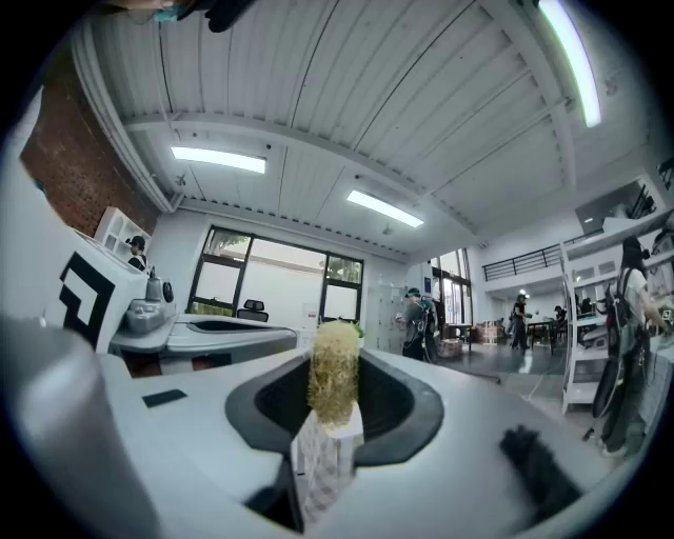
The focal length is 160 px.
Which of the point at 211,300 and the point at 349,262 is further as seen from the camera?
the point at 349,262

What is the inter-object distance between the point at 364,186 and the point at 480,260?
20.119ft

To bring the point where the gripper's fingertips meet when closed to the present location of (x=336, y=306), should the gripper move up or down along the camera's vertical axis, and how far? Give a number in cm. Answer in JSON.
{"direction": "down", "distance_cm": 76.2}

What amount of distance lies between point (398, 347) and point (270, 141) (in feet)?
13.55

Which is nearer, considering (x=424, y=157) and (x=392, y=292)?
(x=424, y=157)

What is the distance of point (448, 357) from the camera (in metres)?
3.08

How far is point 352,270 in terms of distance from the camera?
155.29 inches

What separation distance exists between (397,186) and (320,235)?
6.315 feet

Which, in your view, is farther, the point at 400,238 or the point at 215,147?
the point at 400,238

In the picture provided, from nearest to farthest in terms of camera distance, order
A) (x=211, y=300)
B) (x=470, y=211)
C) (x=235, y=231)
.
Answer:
(x=470, y=211), (x=211, y=300), (x=235, y=231)

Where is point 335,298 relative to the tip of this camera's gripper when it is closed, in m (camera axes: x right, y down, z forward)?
(-0.092, 0.571, 3.495)

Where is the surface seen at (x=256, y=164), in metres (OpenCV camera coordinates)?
(-0.909, -1.165, 1.427)

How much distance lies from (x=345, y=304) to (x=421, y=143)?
328.1 cm

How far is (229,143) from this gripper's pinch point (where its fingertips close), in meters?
2.51

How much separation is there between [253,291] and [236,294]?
33.9 cm

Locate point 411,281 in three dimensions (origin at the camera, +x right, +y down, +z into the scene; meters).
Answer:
(2.026, 0.293, 4.272)

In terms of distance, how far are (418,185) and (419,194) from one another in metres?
0.16

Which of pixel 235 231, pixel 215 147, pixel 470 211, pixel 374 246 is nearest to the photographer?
pixel 215 147

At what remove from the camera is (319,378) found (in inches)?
3.61

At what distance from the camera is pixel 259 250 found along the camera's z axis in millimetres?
3136

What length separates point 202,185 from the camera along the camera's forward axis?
6.815 feet

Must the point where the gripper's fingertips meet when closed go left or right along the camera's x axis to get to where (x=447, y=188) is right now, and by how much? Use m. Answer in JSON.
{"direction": "right", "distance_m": 1.540}

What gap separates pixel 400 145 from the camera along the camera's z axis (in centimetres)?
142.5

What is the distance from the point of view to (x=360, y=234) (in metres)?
3.47

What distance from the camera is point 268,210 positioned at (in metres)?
2.83

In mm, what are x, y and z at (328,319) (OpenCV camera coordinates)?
(-259, 1069, 3424)

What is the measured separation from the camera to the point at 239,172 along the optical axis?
1.89 m
